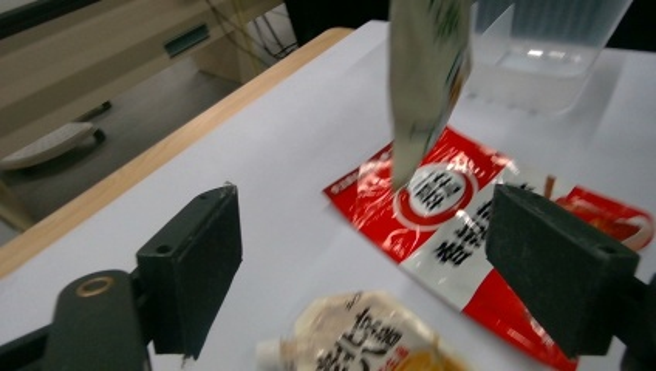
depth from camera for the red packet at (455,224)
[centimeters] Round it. Roughly 28 centimeters
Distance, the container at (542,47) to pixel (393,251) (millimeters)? Roughly 370 millimeters
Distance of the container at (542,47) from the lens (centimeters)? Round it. Roughly 44 centimeters
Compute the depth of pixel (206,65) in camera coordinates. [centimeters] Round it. Roughly 192 centimeters
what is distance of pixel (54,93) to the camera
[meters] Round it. Roughly 1.12 meters
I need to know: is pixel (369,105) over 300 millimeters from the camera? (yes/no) Yes
